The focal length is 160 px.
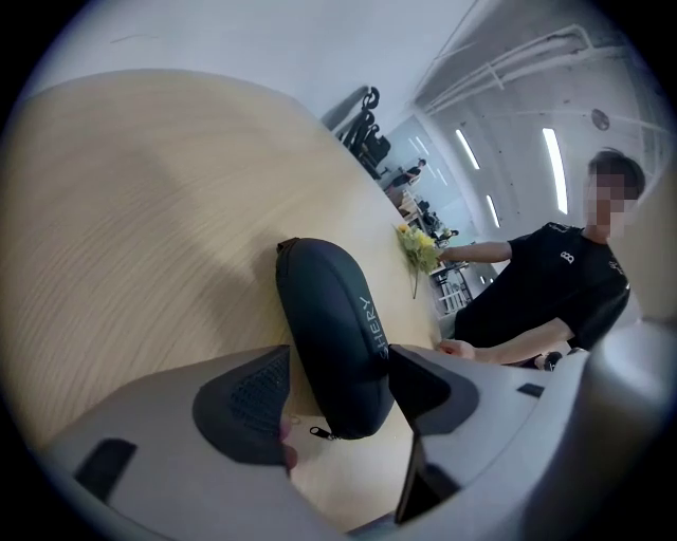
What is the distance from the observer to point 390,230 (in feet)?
1.636

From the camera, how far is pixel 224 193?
13.0cm

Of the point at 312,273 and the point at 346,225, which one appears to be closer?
the point at 312,273

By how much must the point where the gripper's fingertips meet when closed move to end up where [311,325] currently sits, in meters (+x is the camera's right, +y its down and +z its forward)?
(-0.026, -0.018, -0.015)

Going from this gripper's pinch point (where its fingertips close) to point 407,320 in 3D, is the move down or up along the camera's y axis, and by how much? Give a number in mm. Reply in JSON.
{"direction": "down", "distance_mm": 54}

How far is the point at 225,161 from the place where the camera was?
14.4 cm

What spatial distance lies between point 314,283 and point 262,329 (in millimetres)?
56

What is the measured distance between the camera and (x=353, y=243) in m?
0.273

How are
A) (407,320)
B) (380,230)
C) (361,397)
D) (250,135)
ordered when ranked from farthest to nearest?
(380,230), (407,320), (250,135), (361,397)

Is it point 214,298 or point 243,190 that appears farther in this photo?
point 243,190

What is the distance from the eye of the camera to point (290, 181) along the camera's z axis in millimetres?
220

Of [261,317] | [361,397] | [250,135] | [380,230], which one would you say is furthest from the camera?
[380,230]

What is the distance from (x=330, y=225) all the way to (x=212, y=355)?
0.217 m

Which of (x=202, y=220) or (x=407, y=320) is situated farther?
(x=407, y=320)

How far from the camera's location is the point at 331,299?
0.323ft

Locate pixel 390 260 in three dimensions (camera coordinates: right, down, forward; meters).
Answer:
(0.121, -0.019, 0.375)

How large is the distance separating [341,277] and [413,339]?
0.263 m

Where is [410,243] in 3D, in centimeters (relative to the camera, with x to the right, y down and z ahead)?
(23.2, -8.2, 49.9)

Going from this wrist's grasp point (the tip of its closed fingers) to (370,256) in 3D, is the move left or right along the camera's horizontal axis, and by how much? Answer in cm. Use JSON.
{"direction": "right", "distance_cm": 5.0}

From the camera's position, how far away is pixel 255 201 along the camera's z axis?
15.6cm

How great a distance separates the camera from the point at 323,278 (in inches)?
4.12

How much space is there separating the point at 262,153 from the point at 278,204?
0.110 metres

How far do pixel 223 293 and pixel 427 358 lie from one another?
131 mm

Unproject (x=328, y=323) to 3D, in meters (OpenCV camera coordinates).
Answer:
(-0.007, 0.033, 0.092)

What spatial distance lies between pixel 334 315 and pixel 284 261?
0.165 ft

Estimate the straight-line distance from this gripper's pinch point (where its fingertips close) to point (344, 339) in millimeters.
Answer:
25

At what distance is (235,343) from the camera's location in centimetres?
9.1
